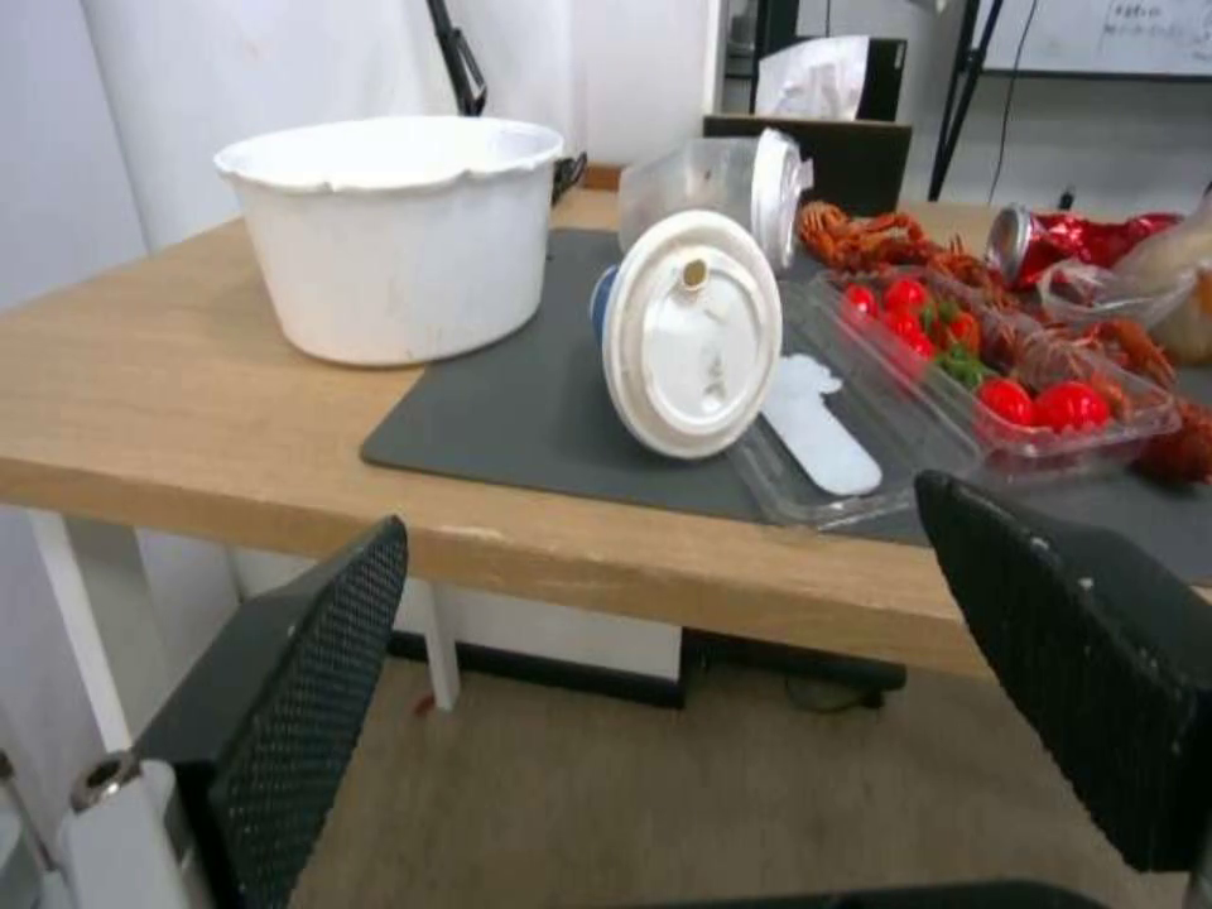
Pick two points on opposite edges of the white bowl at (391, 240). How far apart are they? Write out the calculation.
True size ≈ 18.4 cm
Edge pixels: (256, 255), (548, 224)
Size in pixels = √((548 − 256)² + (255 − 224)²) = 294 px
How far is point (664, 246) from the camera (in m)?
0.28
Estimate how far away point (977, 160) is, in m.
2.46
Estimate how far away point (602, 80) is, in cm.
77.1
